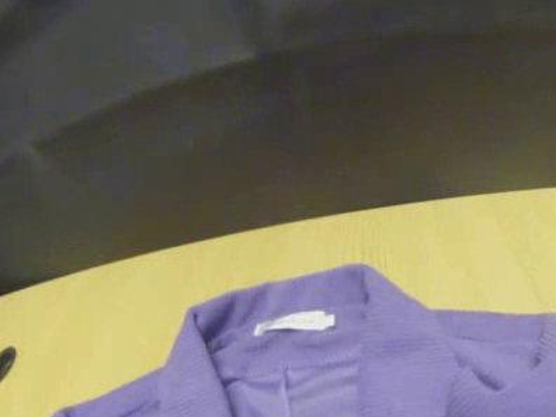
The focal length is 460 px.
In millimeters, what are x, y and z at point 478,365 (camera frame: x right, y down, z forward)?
(98, 90, 196)

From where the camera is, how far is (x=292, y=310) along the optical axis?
298 millimetres

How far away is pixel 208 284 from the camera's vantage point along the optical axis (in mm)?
408

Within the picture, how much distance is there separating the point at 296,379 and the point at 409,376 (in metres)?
0.070

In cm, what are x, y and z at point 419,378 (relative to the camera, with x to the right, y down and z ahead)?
(6.7, 9.7, 20.2)

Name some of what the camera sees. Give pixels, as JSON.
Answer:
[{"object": "tabletop", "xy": [2, 365]}]

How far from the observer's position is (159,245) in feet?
1.730

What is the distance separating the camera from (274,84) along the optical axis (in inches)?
16.60

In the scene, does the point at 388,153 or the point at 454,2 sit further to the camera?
the point at 388,153

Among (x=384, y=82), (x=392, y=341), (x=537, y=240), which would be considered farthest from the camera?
(x=384, y=82)

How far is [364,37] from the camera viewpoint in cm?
36.6

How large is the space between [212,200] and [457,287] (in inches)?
11.53

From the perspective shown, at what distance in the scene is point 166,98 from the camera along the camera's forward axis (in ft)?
1.469

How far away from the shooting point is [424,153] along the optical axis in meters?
0.415

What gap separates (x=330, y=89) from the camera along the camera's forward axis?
16.07 inches

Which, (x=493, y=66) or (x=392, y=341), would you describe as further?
(x=493, y=66)

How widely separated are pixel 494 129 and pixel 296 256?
0.223 metres

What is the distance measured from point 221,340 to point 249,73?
0.885 feet
